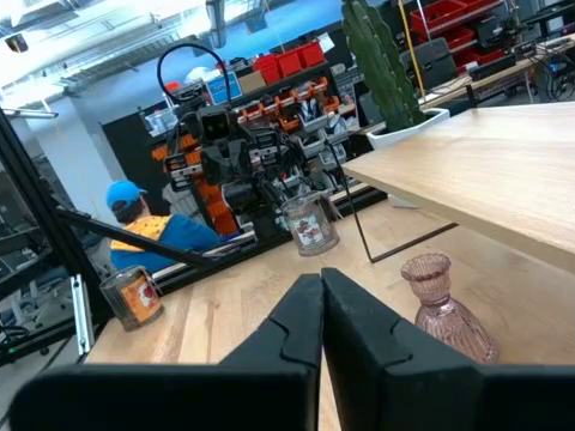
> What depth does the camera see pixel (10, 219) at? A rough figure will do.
161 inches
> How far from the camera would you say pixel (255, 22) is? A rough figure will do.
170 inches
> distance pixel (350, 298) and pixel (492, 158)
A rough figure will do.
11 inches
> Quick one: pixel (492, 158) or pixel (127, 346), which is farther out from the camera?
Pixel (127, 346)
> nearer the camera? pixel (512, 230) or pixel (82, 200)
Pixel (512, 230)
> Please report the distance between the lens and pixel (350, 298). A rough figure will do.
3 inches
